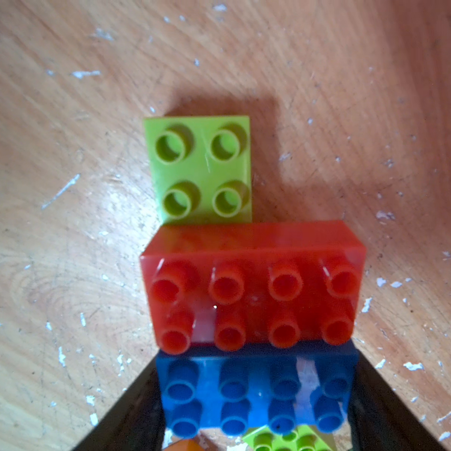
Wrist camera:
(1) Putting the lime brick @ (200, 149) and the blue lego brick @ (302, 386) in a lunchbox without changing their sideways order in the image, on which side does the lime brick @ (200, 149) end up: left or right?
Solution: Left.
(2) Would it be wrong to deny that the lime brick @ (200, 149) is to the right of the blue lego brick @ (302, 386), from the camera's perspective?
Solution: No.
